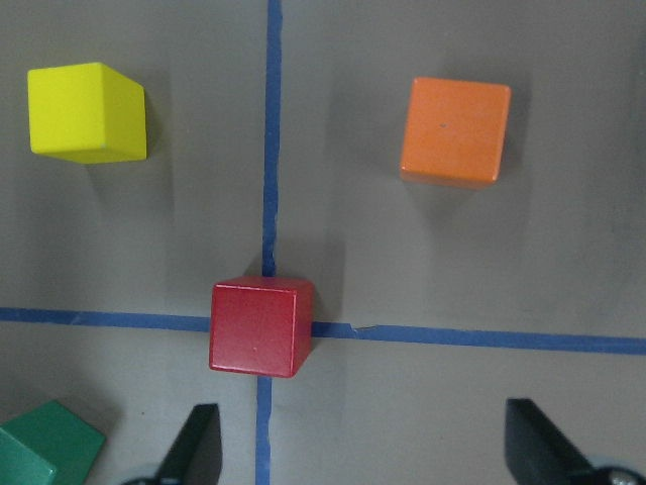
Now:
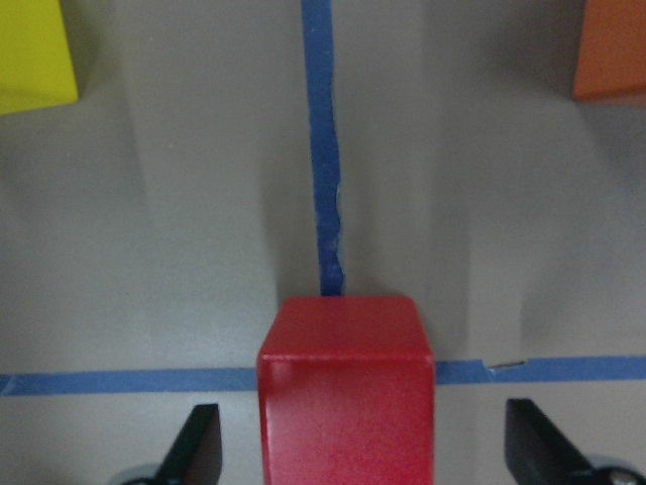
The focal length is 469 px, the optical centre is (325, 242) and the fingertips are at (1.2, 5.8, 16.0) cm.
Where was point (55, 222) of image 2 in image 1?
[122, 225]
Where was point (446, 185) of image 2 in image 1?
[334, 219]
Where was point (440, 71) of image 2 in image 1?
[333, 159]
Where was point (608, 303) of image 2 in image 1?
[422, 295]
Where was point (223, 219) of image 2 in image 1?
[213, 230]
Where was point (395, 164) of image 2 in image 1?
[307, 205]
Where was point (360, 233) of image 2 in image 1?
[286, 242]
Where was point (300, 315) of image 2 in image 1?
[244, 280]
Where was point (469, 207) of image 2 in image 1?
[346, 233]
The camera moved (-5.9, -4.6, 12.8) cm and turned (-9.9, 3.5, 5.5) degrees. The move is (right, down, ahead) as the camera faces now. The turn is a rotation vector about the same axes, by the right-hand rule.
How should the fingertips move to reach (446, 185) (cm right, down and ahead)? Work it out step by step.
In image 1: (334, 219)
Lens distortion: small
Without the rotation = (334, 219) rotated by (9.9, -3.5, -5.5) degrees = (299, 137)
Parallax in x = 299 - 446 = -147 px
Pixels from centre = 299 - 325 = -26 px
Depth = (focal length · move right - pixels from centre · move ahead) / parallax = (469 · (-5.9) - (-26) · 12.8) / (-147) = (-2767.1 - (-332.8)) / (-147) = -2434.3 / (-147) = 16.6 cm
Right of the camera = (x - centre x) · depth / focal length = (446 - 325) · 16.6 / 469 = 4.3 cm
Down from the camera = (y - centre y) · depth / focal length = (185 - 242) · 16.6 / 469 = -2.0 cm
From the fingertips = (right, down, depth) - fingertips = (4.3, -2.0, 16.6) - (1.2, 5.8, 16.0) = (3.1, -7.8, 0.6) cm
If I closed now, would that point be between the fingertips? no
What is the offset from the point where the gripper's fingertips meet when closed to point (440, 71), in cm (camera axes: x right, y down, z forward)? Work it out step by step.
In image 1: (333, 159)
Lens distortion: small
Without the rotation = (333, 159) rotated by (9.9, -3.5, -5.5) degrees = (292, 73)
Parallax in x = 292 - 440 = -148 px
Pixels from centre = 292 - 325 = -33 px
Depth = (focal length · move right - pixels from centre · move ahead) / parallax = (469 · (-5.9) - (-33) · 12.8) / (-148) = (-2767.1 - (-422.4)) / (-148) = -2344.7 / (-148) = 15.8 cm
Right of the camera = (x - centre x) · depth / focal length = (440 - 325) · 15.8 / 469 = 3.9 cm
Down from the camera = (y - centre y) · depth / focal length = (71 - 242) · 15.8 / 469 = -5.8 cm
From the fingertips = (right, down, depth) - fingertips = (3.9, -5.8, 15.8) - (1.2, 5.8, 16.0) = (2.7, -11.6, -0.2) cm
If I closed now, would that point be between the fingertips? no
